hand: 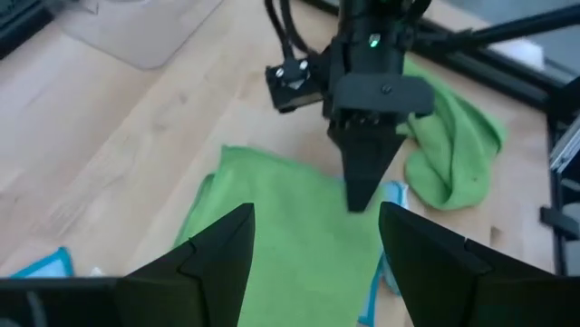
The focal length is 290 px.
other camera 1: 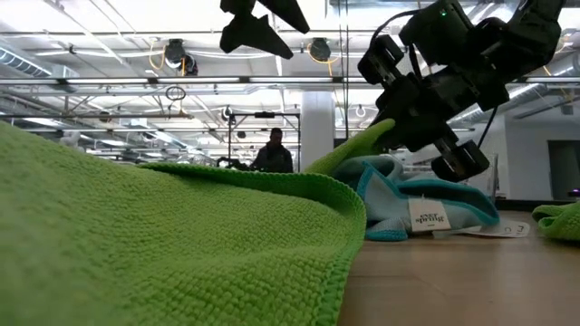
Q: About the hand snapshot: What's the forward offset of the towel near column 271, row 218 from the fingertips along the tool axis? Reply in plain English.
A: Roughly 155 mm ahead of the tips.
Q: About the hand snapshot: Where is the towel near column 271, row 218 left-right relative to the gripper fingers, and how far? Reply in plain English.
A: For the towel near column 271, row 218: 31 mm to the left.
